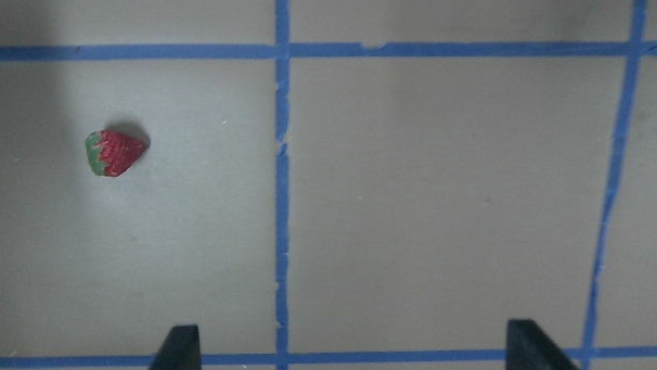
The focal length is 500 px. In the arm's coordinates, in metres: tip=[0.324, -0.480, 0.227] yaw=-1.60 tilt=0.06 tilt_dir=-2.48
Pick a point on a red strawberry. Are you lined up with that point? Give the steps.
Red strawberry: at (113, 151)
Where the gripper would land: (319, 186)
Error right in the picture ≈ -0.142 m
Error up in the picture ≈ 0.035 m
Picture right, in the arm's axes = (cos(yaw), sin(yaw)) = (cos(-1.60), sin(-1.60)) = (-0.029, -1.000)
Picture up, in the arm's axes = (-sin(yaw), cos(yaw)) = (1.000, -0.029)
Move = error right × picture right + error up × picture up = -0.142 × (-0.029, -1.000) + 0.035 × (1.000, -0.029) = (0.039, 0.141) m
Goal = tip + move = (0.324, -0.480) + (0.039, 0.141) = (0.363, -0.339) m
Length of the move = √(0.039² + 0.141²) = 0.146 m
Lined up (within 0.02 m)? 0.146 ≥ 0.02, so no
